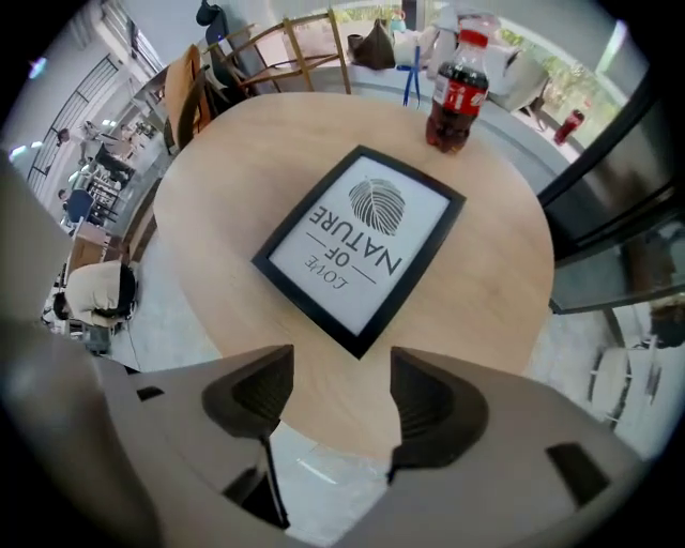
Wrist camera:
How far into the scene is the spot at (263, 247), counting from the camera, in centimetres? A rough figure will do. About 18 cm
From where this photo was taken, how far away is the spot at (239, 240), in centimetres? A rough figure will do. About 20 cm
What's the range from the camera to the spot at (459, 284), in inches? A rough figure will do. About 6 in
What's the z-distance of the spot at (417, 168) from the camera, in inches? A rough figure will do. About 7 in
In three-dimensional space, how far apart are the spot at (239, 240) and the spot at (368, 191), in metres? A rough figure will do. About 0.18 m
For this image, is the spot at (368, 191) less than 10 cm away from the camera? Nope
